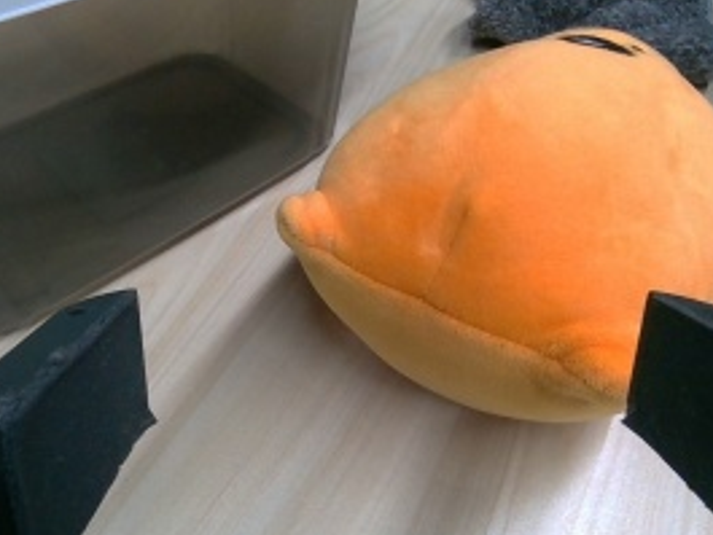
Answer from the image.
<question>The spot at (509, 84) and the spot at (700, 12): which one is nearer to the camera?</question>
<answer>The spot at (509, 84)</answer>
<question>The plush near (547, 200) and the spot at (334, 57): which one is nearer to the camera?</question>
<answer>The plush near (547, 200)</answer>
<question>The spot at (232, 291) and the spot at (606, 235): which one is nearer to the camera?</question>
<answer>The spot at (606, 235)</answer>
<question>The spot at (22, 289) and the spot at (49, 41): which one is nearer to the camera?</question>
<answer>The spot at (49, 41)</answer>
<question>If you stretched a string from the spot at (22, 289) straight to the spot at (606, 235), how long would it be? Give it in cm. A rough figure will do.</question>
<answer>19 cm</answer>
